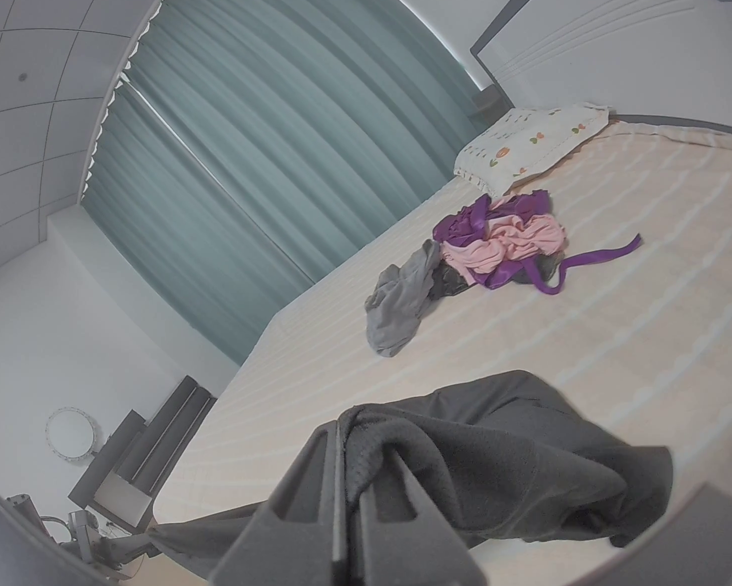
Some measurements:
The distance between the lens and point x=379, y=75 is 1.2 meters.
Comparing point x=136, y=168 with point x=156, y=356, the object at greater depth is point x=156, y=356.
The estimated depth of point x=472, y=318 from the camera is 0.5 meters.
